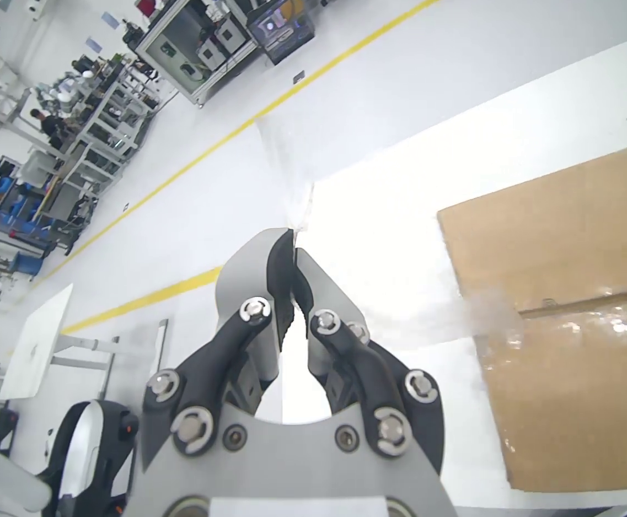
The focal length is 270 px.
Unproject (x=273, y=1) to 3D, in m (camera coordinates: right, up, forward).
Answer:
(-0.345, 2.261, 2.135)

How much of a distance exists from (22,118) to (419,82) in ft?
19.924

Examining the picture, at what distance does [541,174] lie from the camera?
0.391 m

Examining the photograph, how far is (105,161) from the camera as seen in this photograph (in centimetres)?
404.1

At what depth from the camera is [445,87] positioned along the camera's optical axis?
1324mm

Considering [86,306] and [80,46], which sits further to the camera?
[80,46]

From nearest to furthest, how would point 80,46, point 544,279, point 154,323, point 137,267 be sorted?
1. point 544,279
2. point 154,323
3. point 137,267
4. point 80,46

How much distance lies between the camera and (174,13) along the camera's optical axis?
93.95 inches

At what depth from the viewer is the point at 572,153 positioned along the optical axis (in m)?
0.380

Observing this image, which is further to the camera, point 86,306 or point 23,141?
point 23,141

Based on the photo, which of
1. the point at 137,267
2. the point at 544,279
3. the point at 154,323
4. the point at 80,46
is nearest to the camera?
the point at 544,279

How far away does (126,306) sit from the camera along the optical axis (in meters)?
2.238

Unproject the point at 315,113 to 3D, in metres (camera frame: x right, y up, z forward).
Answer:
(0.017, 1.023, 1.824)

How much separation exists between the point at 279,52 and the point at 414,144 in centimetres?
263.3

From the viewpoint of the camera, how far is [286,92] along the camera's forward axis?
2.168 m

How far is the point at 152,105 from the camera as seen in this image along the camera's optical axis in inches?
173.40

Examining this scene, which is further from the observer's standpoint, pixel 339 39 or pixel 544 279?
pixel 339 39

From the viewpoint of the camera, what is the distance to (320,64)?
2.059 m

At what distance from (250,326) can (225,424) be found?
3.0cm

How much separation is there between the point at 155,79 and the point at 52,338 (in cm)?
576.9

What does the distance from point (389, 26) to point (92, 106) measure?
4498 millimetres

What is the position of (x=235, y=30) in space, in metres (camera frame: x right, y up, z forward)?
(-0.824, 2.424, 2.593)

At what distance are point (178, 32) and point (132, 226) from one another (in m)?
2.249
